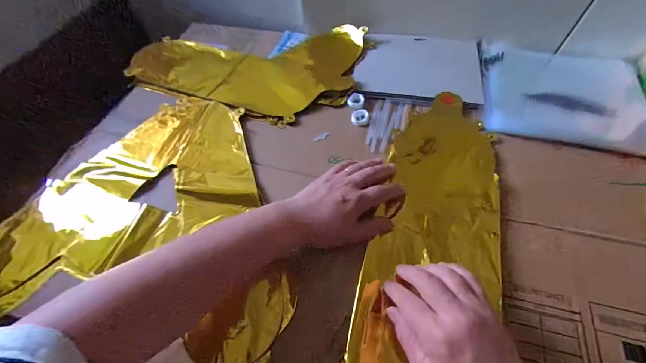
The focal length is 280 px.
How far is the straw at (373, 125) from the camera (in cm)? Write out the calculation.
Opposite edges: (378, 101), (369, 145)
True size ~ 6.8 cm
Apparent size = sqrt((378 - 369)**2 + (145 - 101)**2) = 45 px
Depth = focal length * true size / apparent size = 280 * 6.8 / 45 = 42.3 cm
